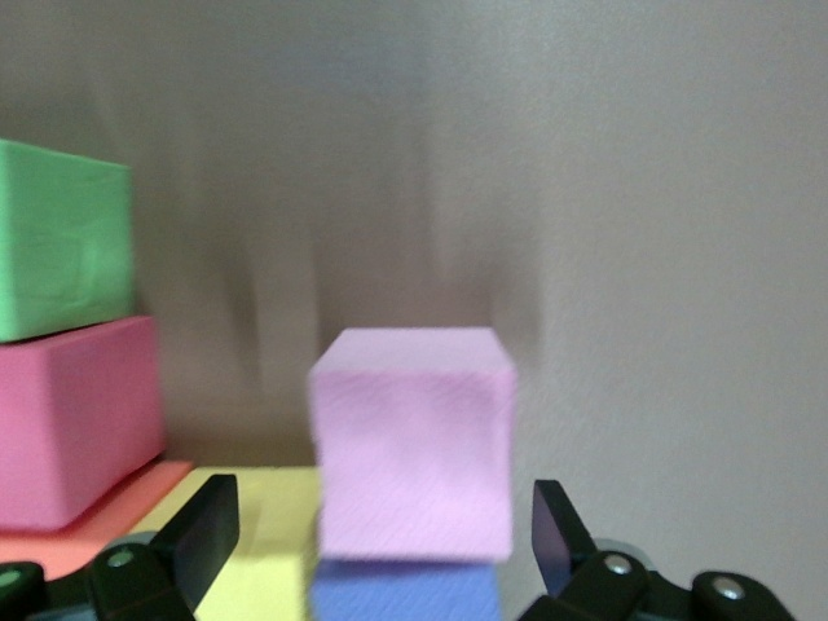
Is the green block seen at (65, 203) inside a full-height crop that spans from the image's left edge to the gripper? yes
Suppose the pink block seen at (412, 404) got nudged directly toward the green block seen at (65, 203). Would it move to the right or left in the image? left
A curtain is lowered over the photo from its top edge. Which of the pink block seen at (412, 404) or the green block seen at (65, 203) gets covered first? the green block
